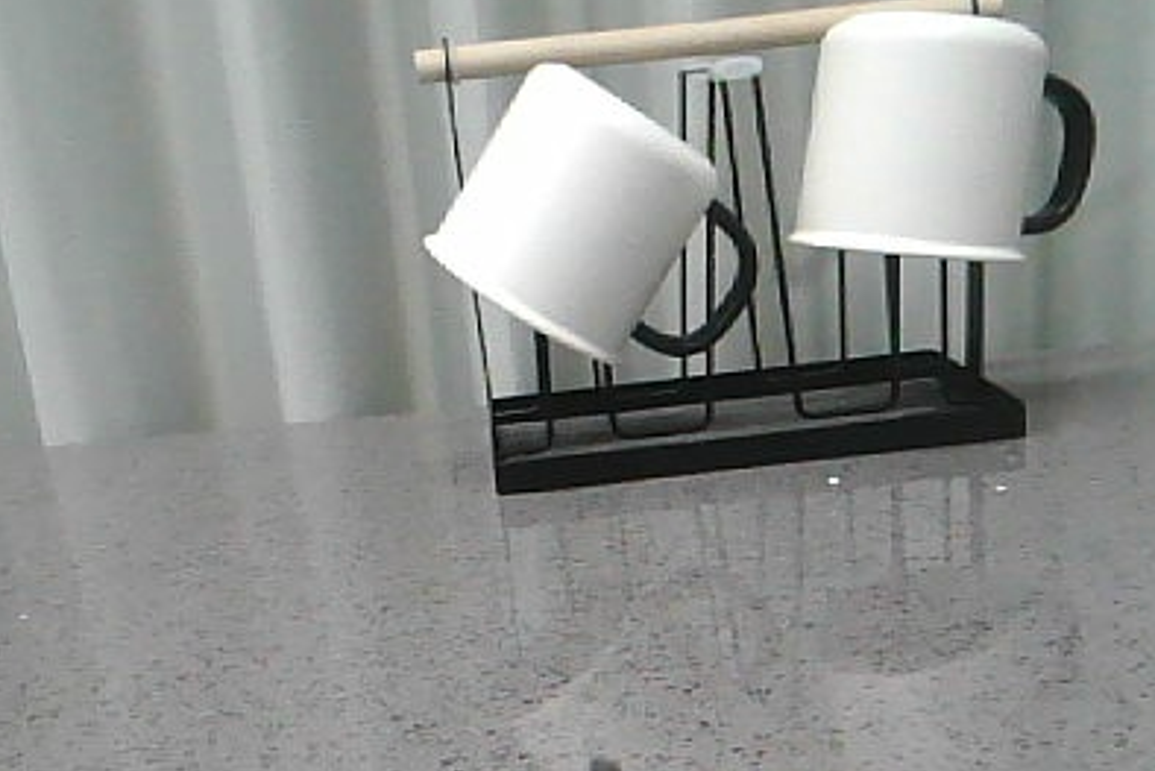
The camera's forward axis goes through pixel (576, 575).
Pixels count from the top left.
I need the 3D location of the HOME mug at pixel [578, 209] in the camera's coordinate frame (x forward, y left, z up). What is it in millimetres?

541, -1, 137

